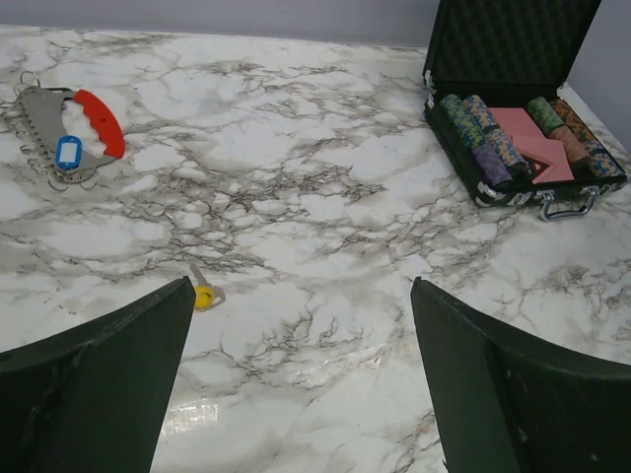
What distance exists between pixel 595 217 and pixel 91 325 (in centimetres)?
71.0

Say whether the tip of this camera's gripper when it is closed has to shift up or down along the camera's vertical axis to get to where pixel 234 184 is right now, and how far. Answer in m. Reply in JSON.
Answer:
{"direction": "up", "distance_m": 0.086}

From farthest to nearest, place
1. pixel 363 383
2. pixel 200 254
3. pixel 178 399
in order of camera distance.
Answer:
pixel 200 254
pixel 363 383
pixel 178 399

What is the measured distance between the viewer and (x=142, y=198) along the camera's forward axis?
1.390 ft

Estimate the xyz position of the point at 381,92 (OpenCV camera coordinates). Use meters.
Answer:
(0.104, -0.247, 0.637)

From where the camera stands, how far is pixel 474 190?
0.540m

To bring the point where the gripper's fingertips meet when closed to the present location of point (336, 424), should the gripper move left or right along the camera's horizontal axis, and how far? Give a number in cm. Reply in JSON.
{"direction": "right", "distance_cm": 2.3}

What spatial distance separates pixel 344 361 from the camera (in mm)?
383

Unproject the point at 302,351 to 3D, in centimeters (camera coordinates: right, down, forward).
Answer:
(-1.6, 10.8, 37.9)

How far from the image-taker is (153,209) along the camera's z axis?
1.376 feet

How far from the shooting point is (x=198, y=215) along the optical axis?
0.430m

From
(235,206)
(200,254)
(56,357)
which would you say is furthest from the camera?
(235,206)

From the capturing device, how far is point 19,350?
0.078m

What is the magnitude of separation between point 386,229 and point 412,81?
33.7 centimetres

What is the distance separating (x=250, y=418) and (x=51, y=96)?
44.1 cm

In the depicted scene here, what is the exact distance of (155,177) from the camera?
1.449 feet

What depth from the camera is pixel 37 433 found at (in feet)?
0.225

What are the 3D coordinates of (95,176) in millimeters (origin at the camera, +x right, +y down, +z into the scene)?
(-246, -71, 423)

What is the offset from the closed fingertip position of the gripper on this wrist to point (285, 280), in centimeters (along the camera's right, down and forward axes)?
(-2.9, 2.3, 26.4)

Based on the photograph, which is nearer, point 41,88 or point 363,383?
point 363,383

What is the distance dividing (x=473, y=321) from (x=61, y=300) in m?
0.371

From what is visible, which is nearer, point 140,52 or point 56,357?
point 56,357

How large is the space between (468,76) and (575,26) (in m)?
0.210

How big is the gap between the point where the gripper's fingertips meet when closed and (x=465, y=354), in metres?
0.068

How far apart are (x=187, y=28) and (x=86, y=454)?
0.656 meters

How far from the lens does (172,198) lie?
43.3 cm

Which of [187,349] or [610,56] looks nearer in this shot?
[187,349]
